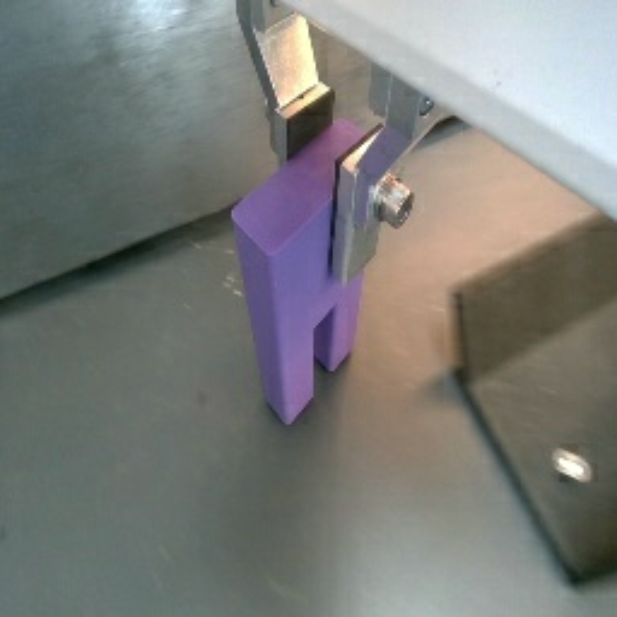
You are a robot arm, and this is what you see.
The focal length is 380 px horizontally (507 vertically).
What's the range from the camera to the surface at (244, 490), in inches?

about 7.2 inches

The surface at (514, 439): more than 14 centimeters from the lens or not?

yes

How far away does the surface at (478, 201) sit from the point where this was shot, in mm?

about 264 millimeters

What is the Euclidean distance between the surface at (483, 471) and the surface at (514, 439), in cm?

about 1.9 centimeters

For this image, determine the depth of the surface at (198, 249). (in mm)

about 251 millimeters

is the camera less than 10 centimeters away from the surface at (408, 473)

no

